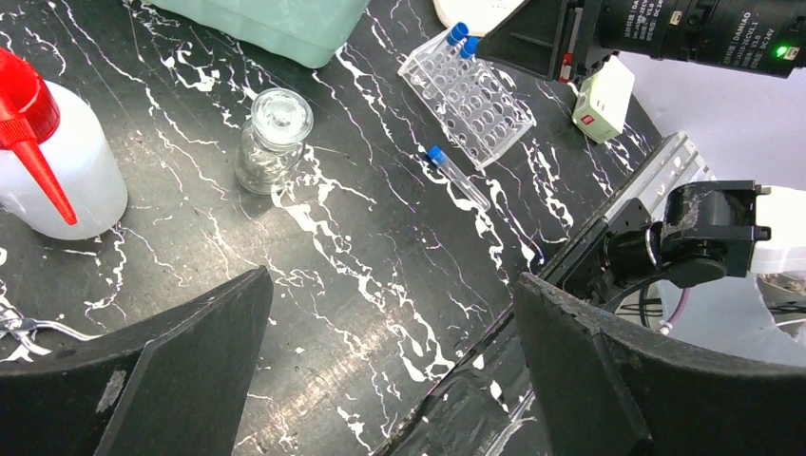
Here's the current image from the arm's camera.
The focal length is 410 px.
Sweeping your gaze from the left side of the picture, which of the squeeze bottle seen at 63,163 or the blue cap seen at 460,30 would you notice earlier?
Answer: the squeeze bottle
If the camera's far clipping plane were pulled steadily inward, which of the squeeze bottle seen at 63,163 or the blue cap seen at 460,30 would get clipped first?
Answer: the blue cap
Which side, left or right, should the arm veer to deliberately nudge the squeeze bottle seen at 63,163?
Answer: left
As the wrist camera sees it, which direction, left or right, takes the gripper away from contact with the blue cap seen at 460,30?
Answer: left
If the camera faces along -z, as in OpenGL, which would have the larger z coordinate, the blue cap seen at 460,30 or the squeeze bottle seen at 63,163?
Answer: the squeeze bottle
